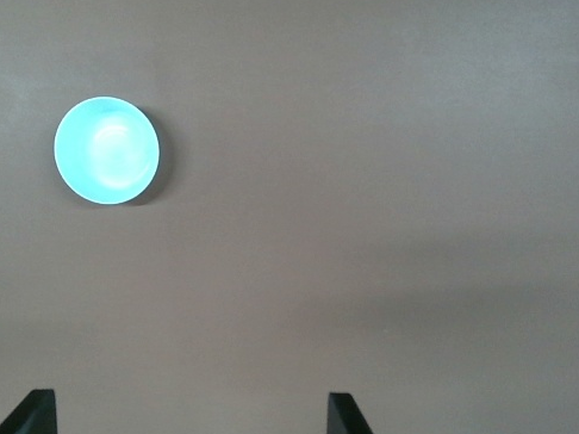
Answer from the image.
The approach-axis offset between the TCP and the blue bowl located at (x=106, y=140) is 16.1in.
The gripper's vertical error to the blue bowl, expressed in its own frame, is 5.0in up.
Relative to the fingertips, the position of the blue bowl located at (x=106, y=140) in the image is higher.
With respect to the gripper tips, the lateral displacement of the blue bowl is 5.1in to the left.
